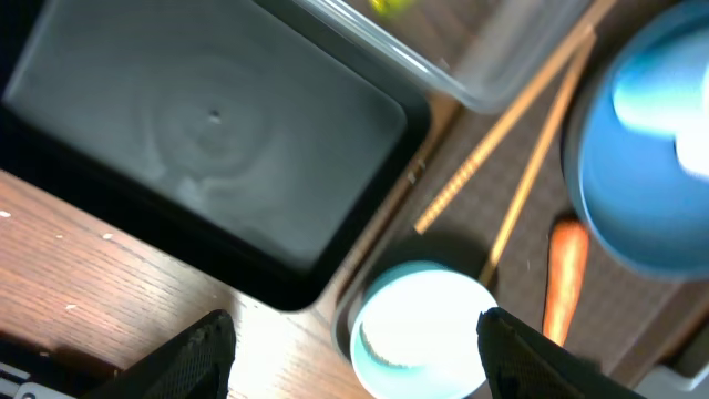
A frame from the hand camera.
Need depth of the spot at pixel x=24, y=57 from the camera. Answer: 0.244 meters.
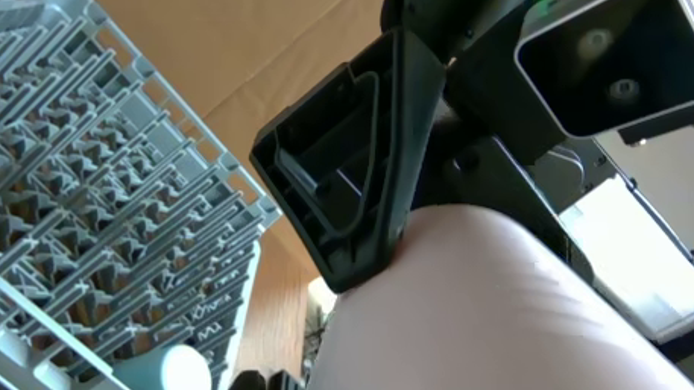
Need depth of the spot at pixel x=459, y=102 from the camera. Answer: 0.181 meters.
